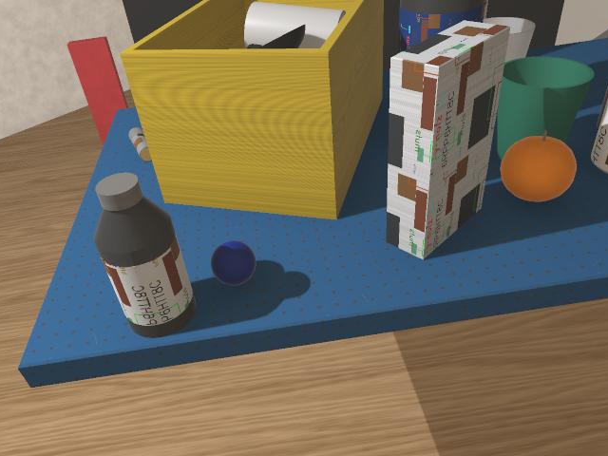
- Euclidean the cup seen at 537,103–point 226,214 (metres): 0.330
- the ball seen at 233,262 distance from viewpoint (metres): 0.420
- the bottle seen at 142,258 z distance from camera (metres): 0.355
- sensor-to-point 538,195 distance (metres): 0.484
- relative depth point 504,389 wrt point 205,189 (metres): 0.761
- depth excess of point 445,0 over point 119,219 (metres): 0.160
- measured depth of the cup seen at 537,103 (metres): 0.502
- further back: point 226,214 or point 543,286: point 226,214
